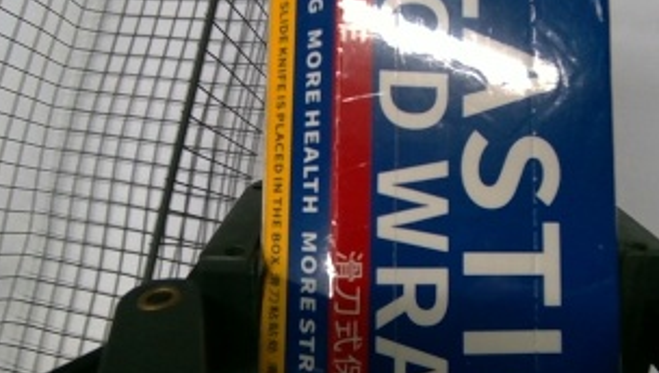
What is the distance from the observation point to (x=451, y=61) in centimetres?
5.9

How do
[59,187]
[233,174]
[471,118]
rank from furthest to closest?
[59,187]
[233,174]
[471,118]

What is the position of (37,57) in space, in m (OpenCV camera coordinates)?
(-0.193, -0.086, 0.329)

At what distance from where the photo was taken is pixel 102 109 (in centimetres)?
30.8

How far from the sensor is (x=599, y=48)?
0.189ft

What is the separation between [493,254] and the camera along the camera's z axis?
0.058m

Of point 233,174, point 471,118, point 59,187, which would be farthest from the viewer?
point 59,187

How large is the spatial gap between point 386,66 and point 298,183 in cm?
1.9

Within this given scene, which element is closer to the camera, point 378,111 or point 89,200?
point 378,111

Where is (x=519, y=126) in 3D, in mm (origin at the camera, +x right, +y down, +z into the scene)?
(24, -8, 58)

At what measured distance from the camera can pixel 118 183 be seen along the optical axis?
296mm

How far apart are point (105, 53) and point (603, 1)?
31.9 cm

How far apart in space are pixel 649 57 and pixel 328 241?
0.228m

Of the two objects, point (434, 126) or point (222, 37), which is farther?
point (222, 37)

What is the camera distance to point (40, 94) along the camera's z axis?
324 millimetres

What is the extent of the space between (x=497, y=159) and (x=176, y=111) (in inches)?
10.33

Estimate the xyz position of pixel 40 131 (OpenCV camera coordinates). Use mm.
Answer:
(-185, -36, 320)

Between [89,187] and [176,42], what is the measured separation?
104 millimetres

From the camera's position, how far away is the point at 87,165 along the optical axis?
0.305m

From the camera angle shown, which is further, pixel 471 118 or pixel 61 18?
pixel 61 18

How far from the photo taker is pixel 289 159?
0.203 ft

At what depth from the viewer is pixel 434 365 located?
0.190 feet
